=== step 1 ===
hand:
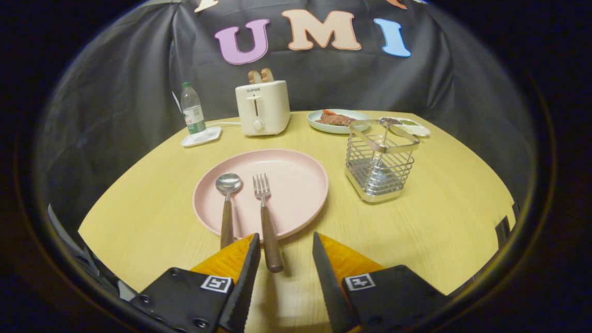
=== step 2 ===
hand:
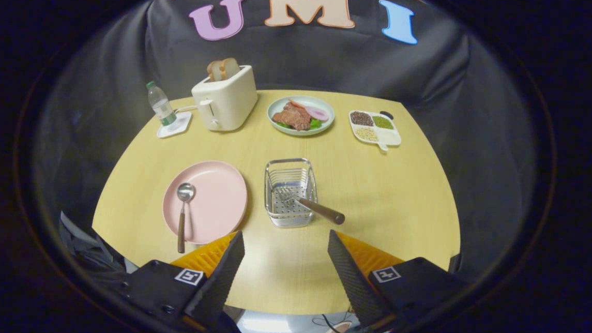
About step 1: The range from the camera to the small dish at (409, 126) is 45.8 centimetres.
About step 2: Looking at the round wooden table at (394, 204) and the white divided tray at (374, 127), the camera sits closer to the round wooden table.
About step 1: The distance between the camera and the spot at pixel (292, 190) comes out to 26.5 centimetres.
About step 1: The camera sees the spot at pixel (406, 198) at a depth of 22.9 centimetres.
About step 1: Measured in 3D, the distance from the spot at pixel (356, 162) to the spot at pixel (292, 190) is 11.4 centimetres.
